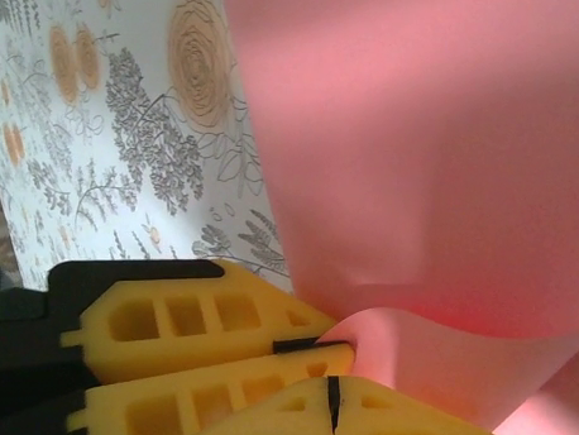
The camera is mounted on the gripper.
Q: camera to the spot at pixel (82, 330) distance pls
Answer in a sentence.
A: That's 10.3 centimeters.
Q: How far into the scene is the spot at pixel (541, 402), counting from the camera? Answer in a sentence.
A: It's about 8.8 centimeters away.
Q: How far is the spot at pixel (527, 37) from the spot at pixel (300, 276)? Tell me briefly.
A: ~8.6 centimeters
